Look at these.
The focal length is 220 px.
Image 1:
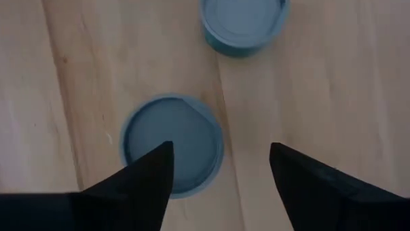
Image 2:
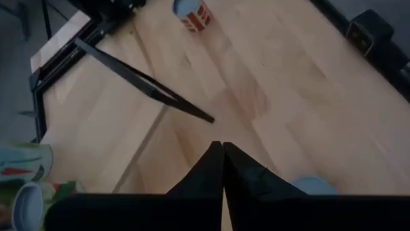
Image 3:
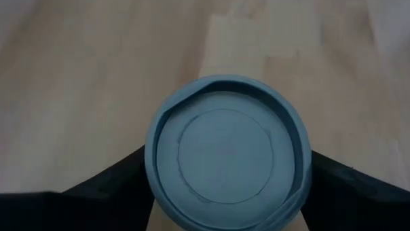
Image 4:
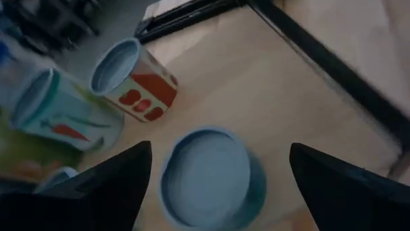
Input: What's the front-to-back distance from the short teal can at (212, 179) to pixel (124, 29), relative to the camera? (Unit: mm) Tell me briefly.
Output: 2729 millimeters more distance.
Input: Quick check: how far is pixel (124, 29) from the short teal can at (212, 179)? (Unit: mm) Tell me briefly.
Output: 3150 millimeters
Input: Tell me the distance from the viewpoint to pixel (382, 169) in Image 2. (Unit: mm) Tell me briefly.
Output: Maybe 288 millimeters.
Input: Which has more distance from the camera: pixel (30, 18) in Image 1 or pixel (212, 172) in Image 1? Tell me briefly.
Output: Pixel (30, 18) in Image 1 is further.
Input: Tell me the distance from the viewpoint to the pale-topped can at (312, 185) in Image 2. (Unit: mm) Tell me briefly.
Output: I'd say 294 millimeters.
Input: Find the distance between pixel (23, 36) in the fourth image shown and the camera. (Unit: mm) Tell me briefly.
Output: Around 2996 millimeters.
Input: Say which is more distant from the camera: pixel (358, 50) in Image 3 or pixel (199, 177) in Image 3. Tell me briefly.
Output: Probably pixel (358, 50) in Image 3.
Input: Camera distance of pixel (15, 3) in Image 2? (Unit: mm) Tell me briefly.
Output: About 2981 millimeters.
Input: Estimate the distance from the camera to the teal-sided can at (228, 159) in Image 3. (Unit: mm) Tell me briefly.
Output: It's roughly 90 millimeters from the lens.
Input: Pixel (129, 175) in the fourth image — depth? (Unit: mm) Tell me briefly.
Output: 79 millimeters or so.
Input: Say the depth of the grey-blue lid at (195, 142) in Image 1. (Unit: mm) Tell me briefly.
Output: Close to 137 millimeters.
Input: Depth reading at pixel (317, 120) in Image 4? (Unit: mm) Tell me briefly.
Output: Estimated at 148 millimeters.
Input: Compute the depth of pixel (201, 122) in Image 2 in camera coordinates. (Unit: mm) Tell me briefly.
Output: I'd say 423 millimeters.
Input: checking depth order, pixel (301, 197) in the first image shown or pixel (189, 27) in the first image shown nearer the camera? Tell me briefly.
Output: I'd say pixel (301, 197) in the first image shown.
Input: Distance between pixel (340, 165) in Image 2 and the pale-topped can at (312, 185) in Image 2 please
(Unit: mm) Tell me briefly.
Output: roughly 56 millimeters
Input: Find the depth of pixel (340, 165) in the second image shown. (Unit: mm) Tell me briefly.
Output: Maybe 309 millimeters.
